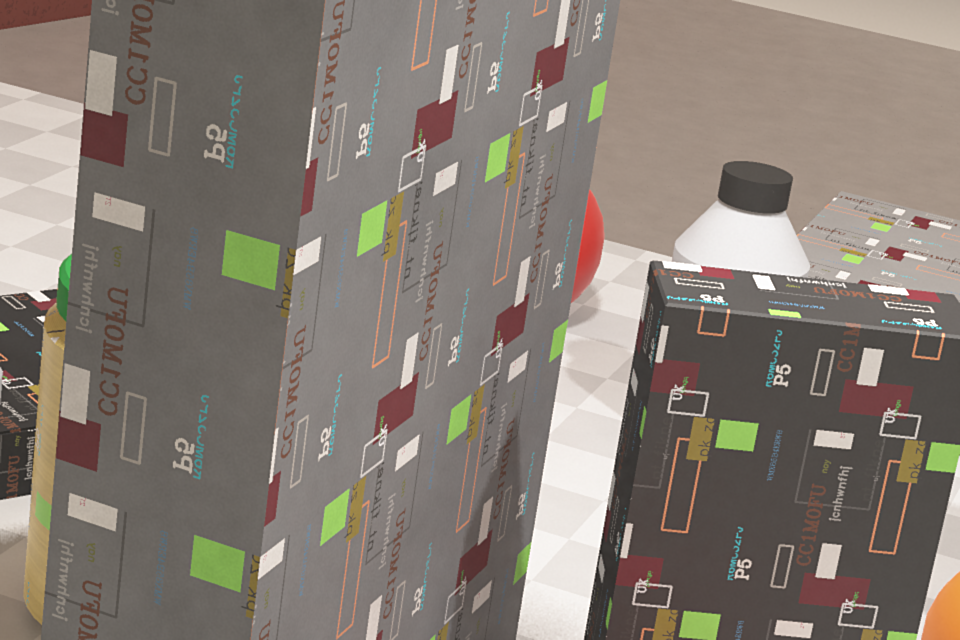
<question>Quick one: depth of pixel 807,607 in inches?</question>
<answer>27.5</answer>
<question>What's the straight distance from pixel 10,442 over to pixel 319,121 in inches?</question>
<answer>14.4</answer>
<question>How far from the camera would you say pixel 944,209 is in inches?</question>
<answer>163.6</answer>
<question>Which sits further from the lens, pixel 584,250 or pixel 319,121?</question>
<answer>pixel 584,250</answer>
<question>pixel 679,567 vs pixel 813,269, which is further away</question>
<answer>pixel 813,269</answer>
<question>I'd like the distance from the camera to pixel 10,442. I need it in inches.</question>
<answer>34.2</answer>
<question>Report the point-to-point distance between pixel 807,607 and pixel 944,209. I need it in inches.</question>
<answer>139.5</answer>
